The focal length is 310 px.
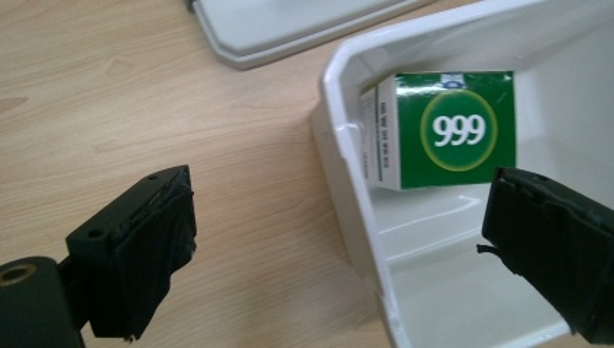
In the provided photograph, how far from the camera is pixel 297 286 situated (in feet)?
0.917

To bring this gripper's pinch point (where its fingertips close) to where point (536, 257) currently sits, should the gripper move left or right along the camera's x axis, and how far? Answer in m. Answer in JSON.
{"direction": "right", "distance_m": 0.046}

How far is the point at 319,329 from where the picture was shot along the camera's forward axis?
284 millimetres

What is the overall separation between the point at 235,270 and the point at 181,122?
0.134m

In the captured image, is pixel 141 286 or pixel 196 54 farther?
pixel 196 54

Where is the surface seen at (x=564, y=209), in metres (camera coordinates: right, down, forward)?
(0.057, 0.008, 0.068)

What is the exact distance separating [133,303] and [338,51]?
12.8 centimetres

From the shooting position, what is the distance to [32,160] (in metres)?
0.249

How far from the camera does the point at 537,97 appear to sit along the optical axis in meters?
0.302

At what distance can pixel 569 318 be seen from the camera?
2.74 inches

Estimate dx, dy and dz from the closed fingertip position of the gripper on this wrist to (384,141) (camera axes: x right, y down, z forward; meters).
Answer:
(0.045, -0.029, 0.110)

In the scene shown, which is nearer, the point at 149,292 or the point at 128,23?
the point at 149,292

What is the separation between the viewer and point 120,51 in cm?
25.4

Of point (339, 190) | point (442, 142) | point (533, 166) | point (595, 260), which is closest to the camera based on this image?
point (595, 260)

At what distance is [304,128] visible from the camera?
0.905 feet

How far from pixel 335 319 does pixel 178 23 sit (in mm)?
291

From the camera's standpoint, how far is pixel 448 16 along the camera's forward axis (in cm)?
15.5

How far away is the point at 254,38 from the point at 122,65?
0.112 metres

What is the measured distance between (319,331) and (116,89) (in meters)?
0.272

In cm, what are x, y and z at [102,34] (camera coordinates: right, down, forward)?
(-16.5, -11.3, 25.2)

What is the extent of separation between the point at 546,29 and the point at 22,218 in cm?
45.5

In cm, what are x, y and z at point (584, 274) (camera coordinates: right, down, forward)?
(5.9, 2.1, 6.5)

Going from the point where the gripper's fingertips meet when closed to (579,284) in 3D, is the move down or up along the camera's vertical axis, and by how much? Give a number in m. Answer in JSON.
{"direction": "down", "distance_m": 0.017}

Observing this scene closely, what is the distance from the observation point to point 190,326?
0.882ft

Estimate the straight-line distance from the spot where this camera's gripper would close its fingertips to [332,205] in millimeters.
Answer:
171

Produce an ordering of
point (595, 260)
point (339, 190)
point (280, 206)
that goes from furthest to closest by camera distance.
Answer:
point (280, 206) > point (339, 190) > point (595, 260)

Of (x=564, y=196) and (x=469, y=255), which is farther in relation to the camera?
(x=469, y=255)
